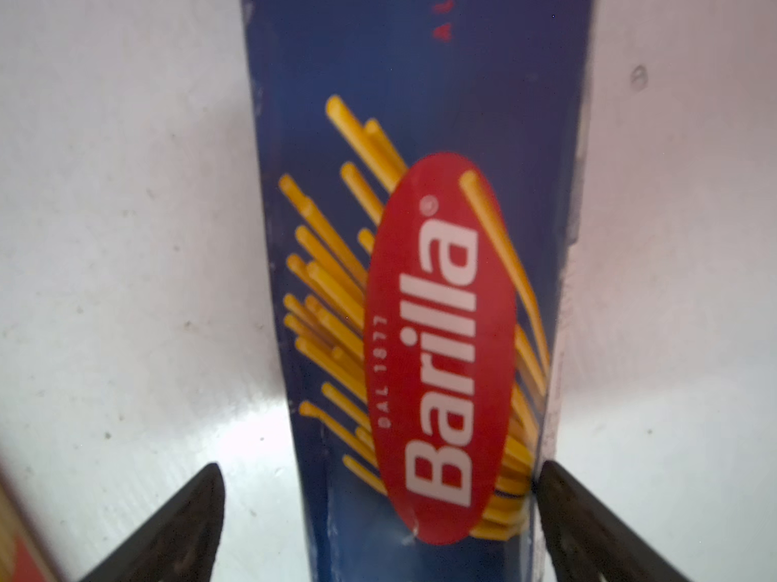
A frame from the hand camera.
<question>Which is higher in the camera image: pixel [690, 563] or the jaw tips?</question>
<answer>the jaw tips</answer>
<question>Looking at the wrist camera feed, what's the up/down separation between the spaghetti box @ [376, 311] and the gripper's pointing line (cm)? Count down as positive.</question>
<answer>-4.9</answer>
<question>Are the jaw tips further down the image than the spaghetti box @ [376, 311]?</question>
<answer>yes</answer>
